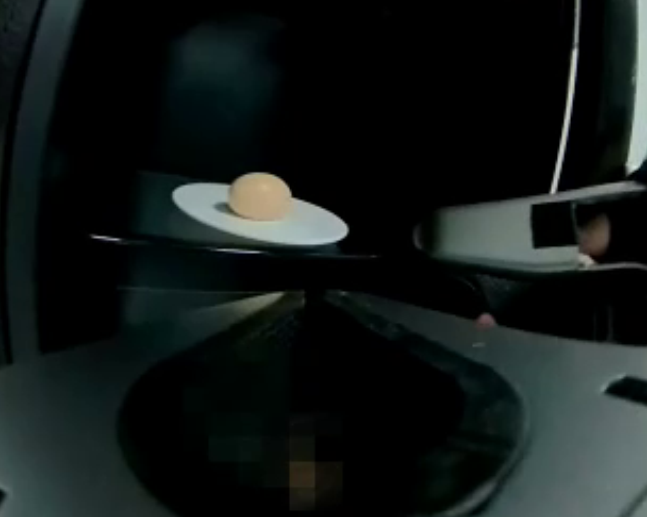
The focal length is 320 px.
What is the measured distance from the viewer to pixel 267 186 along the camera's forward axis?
0.829ft

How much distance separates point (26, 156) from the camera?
0.242ft

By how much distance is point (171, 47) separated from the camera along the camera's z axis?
0.304m

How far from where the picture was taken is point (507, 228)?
0.413 feet

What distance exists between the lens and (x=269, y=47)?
35.0 cm

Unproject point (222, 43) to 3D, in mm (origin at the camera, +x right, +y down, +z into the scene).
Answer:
(-129, -256, 325)

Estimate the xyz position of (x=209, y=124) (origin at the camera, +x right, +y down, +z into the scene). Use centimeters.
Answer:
(-14.5, -16.0, 36.4)

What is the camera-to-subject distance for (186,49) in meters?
0.312

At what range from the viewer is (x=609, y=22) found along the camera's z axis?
16.5 centimetres

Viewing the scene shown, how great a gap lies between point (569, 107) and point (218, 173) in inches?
15.58

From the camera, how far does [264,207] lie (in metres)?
0.252

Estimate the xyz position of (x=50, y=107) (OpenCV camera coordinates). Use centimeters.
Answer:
(-8.2, -3.8, 7.1)

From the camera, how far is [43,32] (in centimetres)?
6.1
